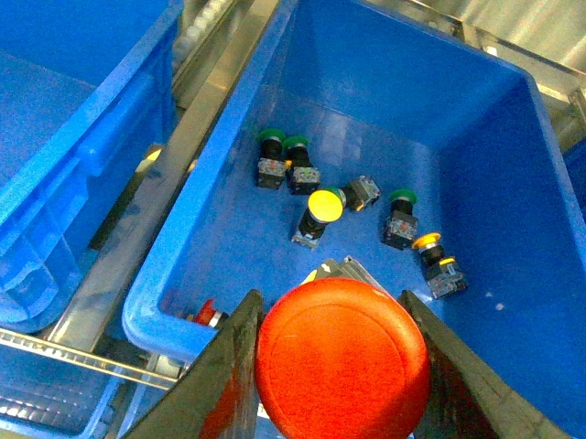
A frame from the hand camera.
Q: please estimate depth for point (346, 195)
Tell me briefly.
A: In camera coordinates, point (346, 195) has a depth of 0.489 m.
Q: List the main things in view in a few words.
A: Blue bins, small capped black parts, metal rails, orange-red round piece, dark gripper parts
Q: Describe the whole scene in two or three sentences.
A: The camera looks down into a blue plastic bin with several small black parts with coloured round caps scattered on its floor. A large round orange-red piece and dark gripper parts fill the bottom of the view. Another blue bin sits to the left, and metal rails run around the bins.
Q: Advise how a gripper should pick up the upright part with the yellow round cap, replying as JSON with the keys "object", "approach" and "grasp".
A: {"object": "upright part with yellow round cap", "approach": "come down from above, keeping clear of the green-capped part lying beside it", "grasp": "close gently on opposite sides of the black body below the cap, then lift straight up"}
